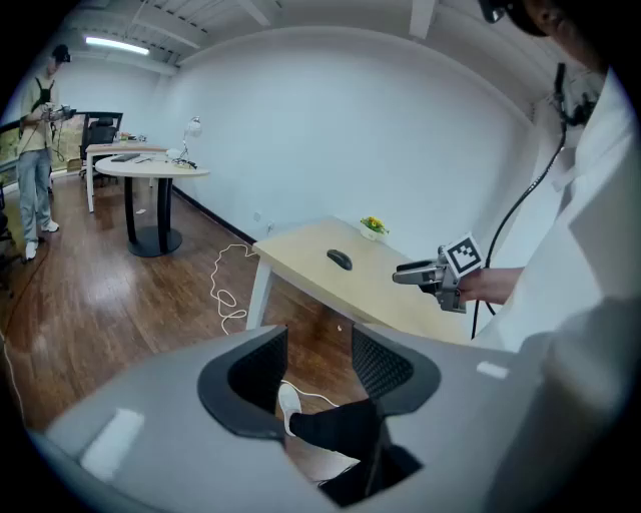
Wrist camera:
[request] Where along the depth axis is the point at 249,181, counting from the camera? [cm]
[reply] 150.7 centimeters
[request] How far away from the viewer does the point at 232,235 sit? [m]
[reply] 1.768 meters
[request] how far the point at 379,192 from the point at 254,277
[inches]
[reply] 53.2 inches
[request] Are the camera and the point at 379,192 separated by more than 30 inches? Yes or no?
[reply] Yes
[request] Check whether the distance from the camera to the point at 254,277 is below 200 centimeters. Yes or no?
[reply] Yes
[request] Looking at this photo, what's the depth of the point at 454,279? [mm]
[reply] 237 millimeters
